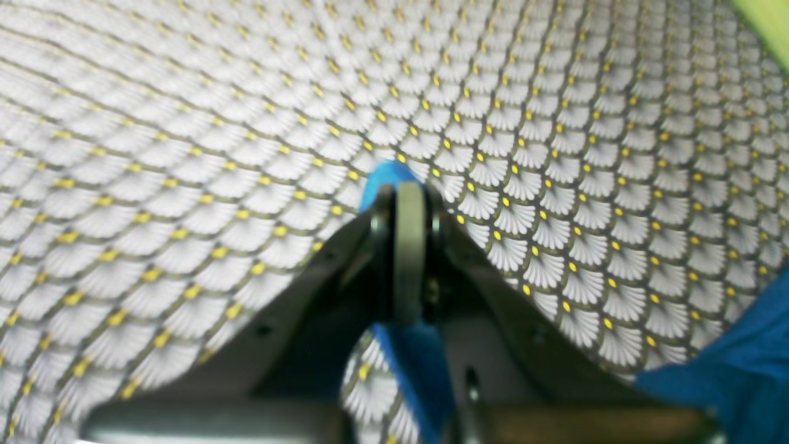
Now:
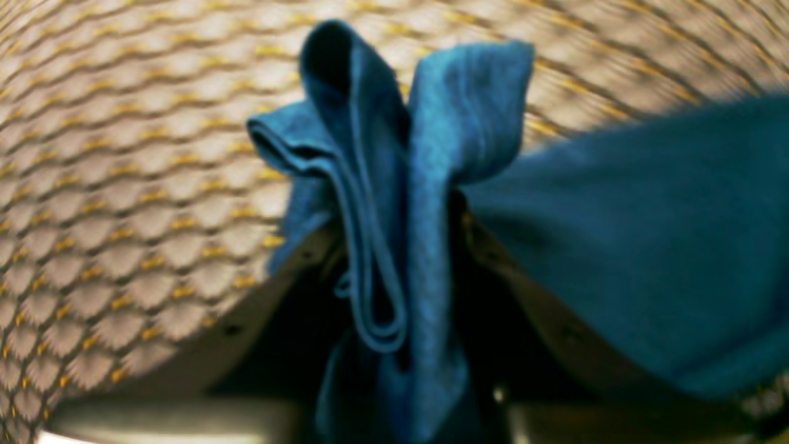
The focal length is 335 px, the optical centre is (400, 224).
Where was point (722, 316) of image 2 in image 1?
out of view
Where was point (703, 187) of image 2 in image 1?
out of view
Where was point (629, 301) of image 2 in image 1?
out of view
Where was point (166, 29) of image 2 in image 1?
out of view
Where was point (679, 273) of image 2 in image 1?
out of view
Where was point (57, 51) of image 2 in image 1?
out of view
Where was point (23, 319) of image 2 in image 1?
out of view
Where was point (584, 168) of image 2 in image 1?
out of view
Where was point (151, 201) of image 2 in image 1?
out of view
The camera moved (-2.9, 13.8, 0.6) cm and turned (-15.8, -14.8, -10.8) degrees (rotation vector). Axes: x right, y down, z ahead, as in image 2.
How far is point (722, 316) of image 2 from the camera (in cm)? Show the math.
In image 1: out of view, so can't triangulate
Depth by eye ≈ 14.5 cm
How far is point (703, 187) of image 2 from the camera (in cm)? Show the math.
In image 1: out of view, so can't triangulate
Depth by eye ≈ 15.4 cm
